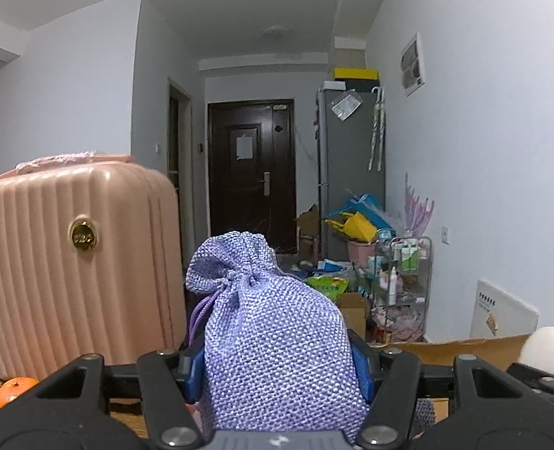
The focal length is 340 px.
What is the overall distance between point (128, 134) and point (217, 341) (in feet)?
8.584

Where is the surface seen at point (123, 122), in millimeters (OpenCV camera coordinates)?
(-1168, -803, 2355)

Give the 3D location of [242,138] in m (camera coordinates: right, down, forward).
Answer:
(-0.462, -1.175, 4.547)

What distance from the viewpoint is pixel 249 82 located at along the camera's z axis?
14.488 feet

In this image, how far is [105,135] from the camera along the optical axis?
2366 millimetres

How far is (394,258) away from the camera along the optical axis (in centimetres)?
180.6

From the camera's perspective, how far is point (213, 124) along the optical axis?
4.539 meters

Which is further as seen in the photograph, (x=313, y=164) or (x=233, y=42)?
(x=313, y=164)

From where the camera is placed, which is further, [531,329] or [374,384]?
[531,329]

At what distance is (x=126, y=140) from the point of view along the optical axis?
2372 millimetres

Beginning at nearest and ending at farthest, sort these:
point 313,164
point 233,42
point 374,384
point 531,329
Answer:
point 374,384 → point 531,329 → point 233,42 → point 313,164

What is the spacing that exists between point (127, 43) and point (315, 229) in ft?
9.453

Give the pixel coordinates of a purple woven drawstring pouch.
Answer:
(269, 336)

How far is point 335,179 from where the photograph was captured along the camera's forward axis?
9.246 ft

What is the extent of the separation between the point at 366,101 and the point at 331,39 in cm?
124.2

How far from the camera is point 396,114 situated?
2360 mm

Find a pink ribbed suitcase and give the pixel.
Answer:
(58,267)

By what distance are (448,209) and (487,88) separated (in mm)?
675

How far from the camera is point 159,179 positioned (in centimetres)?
33.9
